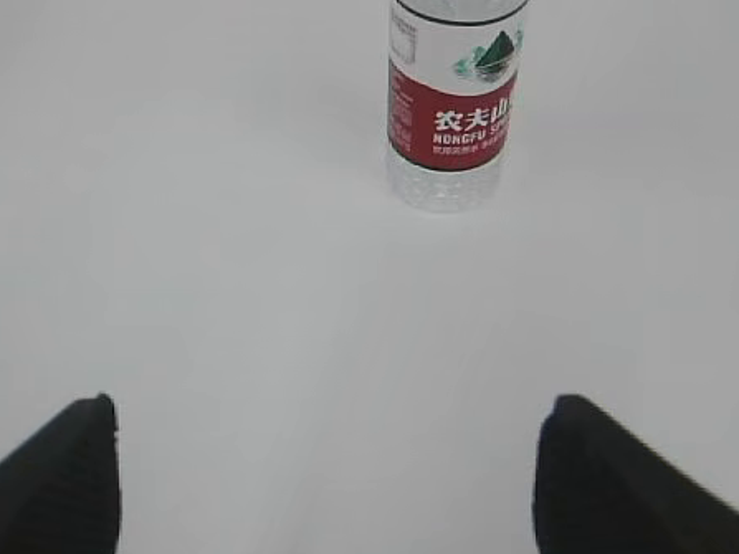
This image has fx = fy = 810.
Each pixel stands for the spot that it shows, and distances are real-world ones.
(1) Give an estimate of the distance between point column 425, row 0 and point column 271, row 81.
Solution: About 7.5 inches apart.
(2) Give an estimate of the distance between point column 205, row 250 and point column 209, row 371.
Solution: About 3.0 inches apart.
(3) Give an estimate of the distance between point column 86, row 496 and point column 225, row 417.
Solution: About 10.9 inches apart.
